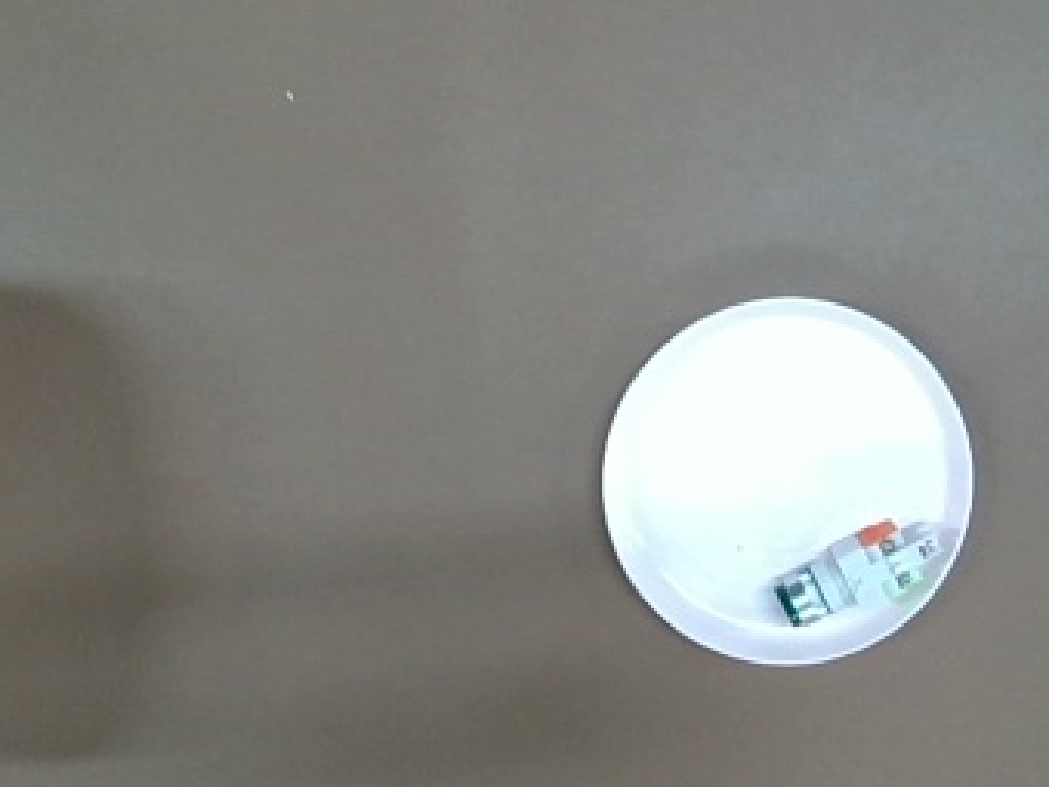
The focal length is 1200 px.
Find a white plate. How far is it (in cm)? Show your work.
Position in the image: (791, 424)
Opposite edges: (603, 483), (970, 483)
Span in the image = 970 - 603 = 367 px
Real span ~ 18.5 cm
Depth = focal length * real span / span in the image = 1200 * 18.5 / 367 = 60.5 cm
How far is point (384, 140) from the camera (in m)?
0.603
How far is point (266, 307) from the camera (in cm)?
61.6
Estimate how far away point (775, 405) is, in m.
0.605
